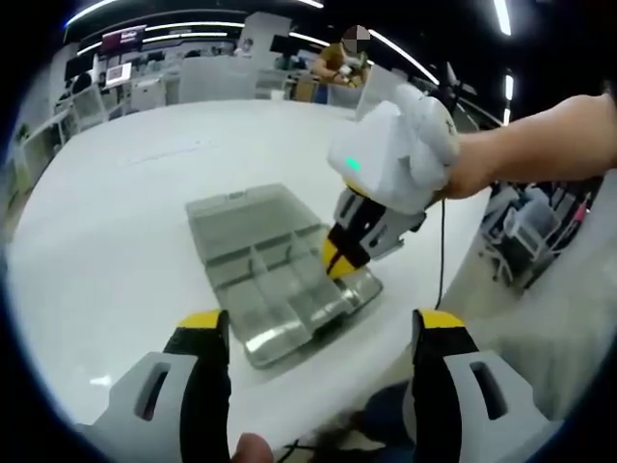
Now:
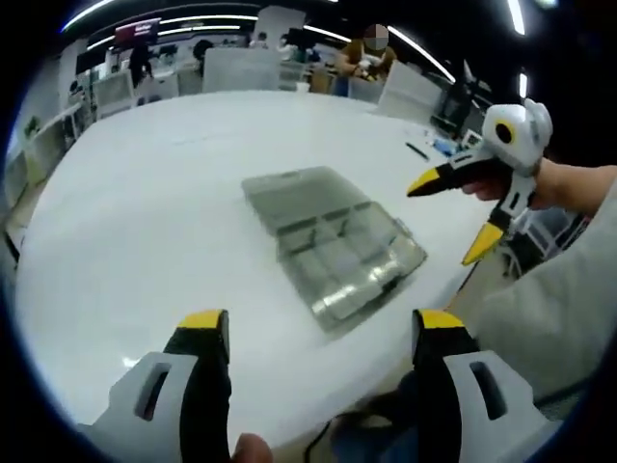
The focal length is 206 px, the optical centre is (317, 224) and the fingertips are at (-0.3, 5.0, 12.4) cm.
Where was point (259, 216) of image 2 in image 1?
[198, 243]
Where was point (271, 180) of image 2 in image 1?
[217, 202]
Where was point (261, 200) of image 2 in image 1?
[204, 224]
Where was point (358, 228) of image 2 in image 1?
[301, 256]
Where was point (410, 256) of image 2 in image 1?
[363, 286]
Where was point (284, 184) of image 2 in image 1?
[231, 206]
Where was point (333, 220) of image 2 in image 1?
[272, 247]
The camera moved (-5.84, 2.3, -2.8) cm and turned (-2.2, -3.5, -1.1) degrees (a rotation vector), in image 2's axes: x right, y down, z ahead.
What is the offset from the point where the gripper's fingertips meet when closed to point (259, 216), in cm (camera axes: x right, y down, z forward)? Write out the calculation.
Same point in image 1: (198, 243)
Lens distortion: too large to triangulate
Depth by eye ≈ 24.5 cm
Right of the camera ≈ -7.1 cm
Down from the camera ≈ -1.0 cm
Offset = (right, down, depth) - fingertips = (-7.1, -1.0, 24.5) - (-0.3, 5.0, 12.4) = (-6.8, -6.0, 12.1) cm
Between the fingers? no
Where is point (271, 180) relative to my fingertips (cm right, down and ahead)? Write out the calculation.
Same point in image 1: (217, 202)
Lens distortion: too large to triangulate
Depth by eye ≈ 31.3 cm
Right of the camera ≈ -7.3 cm
Down from the camera ≈ -6.9 cm
Offset = (right, down, depth) - fingertips = (-7.3, -6.9, 31.3) - (-0.3, 5.0, 12.4) = (-7.0, -11.9, 18.9) cm
Between the fingers? no
